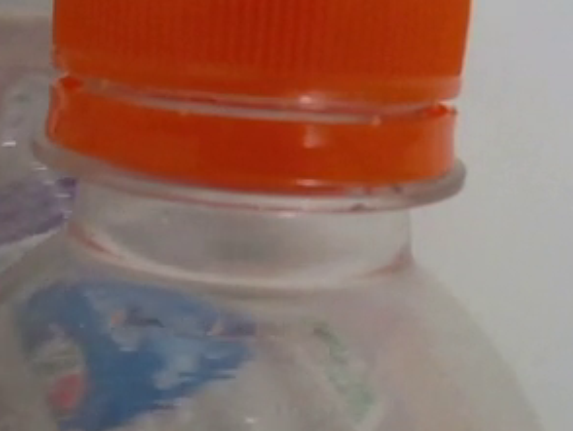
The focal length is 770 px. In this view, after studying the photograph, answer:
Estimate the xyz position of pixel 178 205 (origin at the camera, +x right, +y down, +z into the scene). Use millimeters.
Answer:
(-10, -1, 72)

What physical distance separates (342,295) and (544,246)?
0.457 m

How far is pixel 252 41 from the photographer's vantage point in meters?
0.064

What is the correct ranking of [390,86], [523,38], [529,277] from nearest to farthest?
[390,86]
[523,38]
[529,277]

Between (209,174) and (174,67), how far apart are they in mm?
10

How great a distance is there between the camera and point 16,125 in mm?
237

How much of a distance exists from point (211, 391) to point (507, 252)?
471mm

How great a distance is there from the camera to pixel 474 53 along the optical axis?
1.442 feet

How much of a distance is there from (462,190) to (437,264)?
6.2cm

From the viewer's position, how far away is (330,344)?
73mm

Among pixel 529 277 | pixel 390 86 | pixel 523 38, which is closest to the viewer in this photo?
pixel 390 86

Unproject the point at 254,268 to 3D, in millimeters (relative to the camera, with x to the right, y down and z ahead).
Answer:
(-3, 5, 73)

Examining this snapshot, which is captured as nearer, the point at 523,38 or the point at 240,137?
the point at 240,137

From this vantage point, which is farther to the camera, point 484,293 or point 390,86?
point 484,293

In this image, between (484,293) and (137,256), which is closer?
(137,256)

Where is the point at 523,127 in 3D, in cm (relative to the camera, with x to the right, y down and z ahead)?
(13.5, -5.1, 46.0)

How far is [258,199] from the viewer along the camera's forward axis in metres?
0.070

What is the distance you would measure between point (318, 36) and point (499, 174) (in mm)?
436

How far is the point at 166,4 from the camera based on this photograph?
0.065 m

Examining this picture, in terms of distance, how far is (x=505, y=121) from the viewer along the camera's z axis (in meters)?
0.460

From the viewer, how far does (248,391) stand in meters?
0.068

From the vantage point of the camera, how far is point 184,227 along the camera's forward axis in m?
0.073
